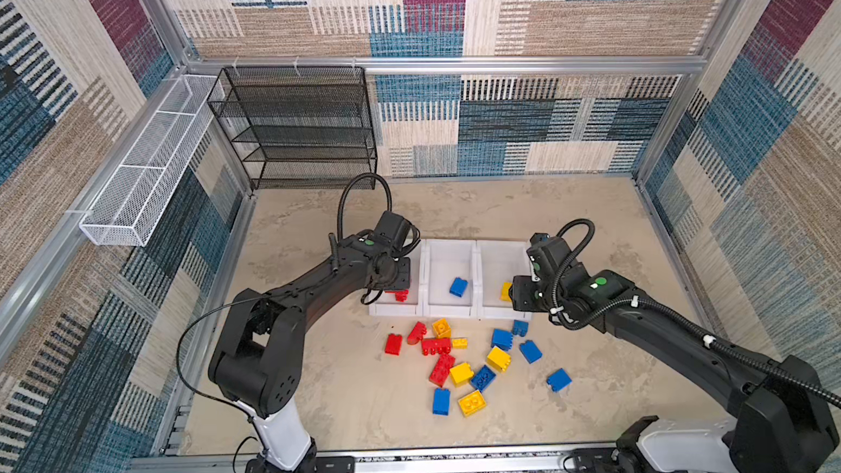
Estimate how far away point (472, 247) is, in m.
0.983
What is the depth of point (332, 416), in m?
0.821
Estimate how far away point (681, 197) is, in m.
1.083
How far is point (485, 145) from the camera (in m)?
1.187
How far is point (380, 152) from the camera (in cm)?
118.7
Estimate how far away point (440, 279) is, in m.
1.008
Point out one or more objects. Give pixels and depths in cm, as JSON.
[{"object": "blue lego brick", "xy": [519, 328], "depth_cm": 90.7}, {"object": "blue lego in bin", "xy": [458, 286], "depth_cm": 99.7}, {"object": "long red flat lego", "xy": [443, 345], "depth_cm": 88.0}, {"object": "yellow lego brick studs", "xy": [442, 330], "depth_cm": 89.4}, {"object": "red curved lego brick", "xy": [417, 333], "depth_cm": 90.2}, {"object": "blue lego brick", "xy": [531, 353], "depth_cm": 89.3}]
